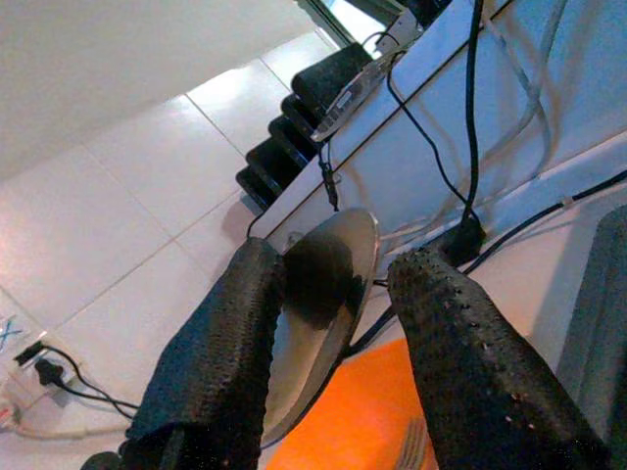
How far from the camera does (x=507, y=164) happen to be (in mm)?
446

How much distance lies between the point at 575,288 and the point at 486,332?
0.995 ft

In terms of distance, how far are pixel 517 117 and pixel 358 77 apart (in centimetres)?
17.5

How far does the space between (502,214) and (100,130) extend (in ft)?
2.70

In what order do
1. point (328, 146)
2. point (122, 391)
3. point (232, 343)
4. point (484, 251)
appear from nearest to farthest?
point (232, 343)
point (484, 251)
point (328, 146)
point (122, 391)

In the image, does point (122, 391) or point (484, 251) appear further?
point (122, 391)

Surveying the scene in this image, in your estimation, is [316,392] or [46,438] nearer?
[316,392]

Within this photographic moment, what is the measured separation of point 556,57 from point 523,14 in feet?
0.16

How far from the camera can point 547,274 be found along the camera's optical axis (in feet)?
1.15

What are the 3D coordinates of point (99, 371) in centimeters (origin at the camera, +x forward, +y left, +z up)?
(70.5, 38.2, -27.1)

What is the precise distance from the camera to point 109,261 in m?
0.79

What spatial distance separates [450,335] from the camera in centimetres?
7.2

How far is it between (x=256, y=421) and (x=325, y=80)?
625 mm

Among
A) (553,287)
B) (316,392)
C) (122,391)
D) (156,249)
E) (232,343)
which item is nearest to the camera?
(232,343)

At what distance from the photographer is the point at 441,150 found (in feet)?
1.57

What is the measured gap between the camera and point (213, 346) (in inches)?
2.47

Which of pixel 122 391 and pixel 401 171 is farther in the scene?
pixel 122 391

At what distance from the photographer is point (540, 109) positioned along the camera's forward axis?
0.39 m

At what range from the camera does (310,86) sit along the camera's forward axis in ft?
2.01

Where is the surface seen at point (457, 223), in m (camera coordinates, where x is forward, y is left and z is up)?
(0.521, -0.196, -0.001)

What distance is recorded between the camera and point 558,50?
352 mm

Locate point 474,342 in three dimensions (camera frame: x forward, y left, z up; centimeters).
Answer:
(6.6, -2.8, -2.0)

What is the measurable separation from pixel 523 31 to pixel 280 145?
1.536 feet
